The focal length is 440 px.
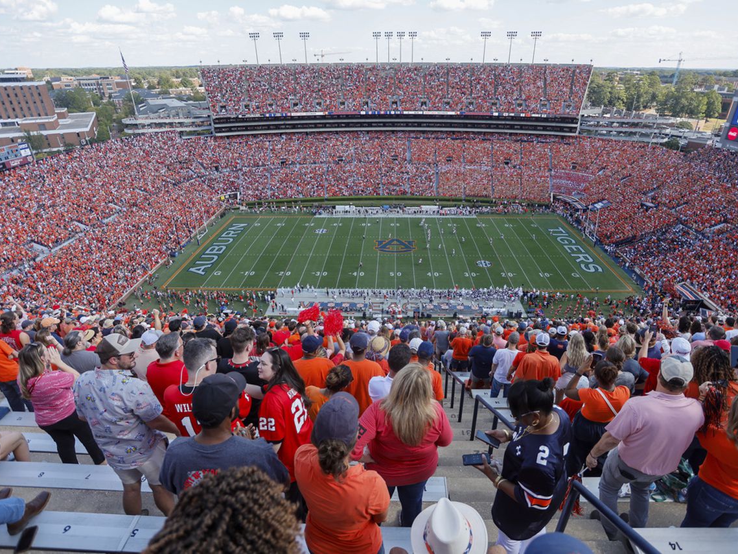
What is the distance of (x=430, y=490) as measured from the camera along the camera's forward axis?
4142 mm

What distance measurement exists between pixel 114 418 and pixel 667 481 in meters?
5.36

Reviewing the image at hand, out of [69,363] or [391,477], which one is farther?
[69,363]

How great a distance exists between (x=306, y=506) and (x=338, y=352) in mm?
3510

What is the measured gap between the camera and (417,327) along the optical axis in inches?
460

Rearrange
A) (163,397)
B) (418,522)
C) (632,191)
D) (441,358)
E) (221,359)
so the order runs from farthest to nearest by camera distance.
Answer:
(632,191), (441,358), (221,359), (163,397), (418,522)

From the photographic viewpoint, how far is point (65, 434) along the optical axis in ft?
15.7

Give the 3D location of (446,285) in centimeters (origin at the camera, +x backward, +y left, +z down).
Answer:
(-2824, -507, 56)

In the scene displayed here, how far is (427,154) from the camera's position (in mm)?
49943

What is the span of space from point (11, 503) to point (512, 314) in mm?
23922

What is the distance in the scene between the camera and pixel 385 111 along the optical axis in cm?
5436

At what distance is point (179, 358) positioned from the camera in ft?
15.2

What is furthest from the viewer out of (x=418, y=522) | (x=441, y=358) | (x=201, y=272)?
(x=201, y=272)

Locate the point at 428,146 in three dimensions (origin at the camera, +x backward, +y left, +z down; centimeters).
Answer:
(-5122, -706, -1537)

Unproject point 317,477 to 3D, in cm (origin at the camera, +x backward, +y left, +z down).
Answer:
(-262, 30, 119)

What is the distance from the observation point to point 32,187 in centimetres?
3389

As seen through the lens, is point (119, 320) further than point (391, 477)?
Yes

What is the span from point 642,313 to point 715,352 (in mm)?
22613

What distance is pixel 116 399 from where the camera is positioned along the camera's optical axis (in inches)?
146

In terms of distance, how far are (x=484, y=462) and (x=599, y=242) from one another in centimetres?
3495

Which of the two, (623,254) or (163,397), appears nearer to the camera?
(163,397)

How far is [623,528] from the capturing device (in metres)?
2.65

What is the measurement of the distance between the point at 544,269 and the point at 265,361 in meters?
29.1
